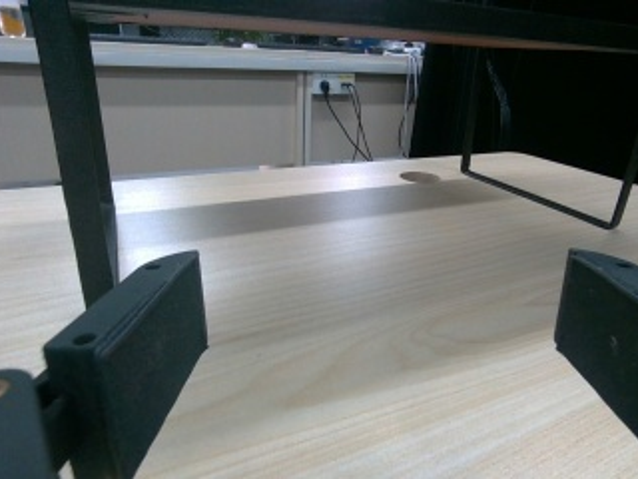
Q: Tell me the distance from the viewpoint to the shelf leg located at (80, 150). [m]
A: 0.134
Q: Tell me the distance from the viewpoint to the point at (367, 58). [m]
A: 1.417
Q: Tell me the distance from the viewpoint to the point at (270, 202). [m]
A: 0.304
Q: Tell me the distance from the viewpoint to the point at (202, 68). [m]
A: 1.243
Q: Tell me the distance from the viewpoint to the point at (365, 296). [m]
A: 0.191
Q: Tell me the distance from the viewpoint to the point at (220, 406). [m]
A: 0.130
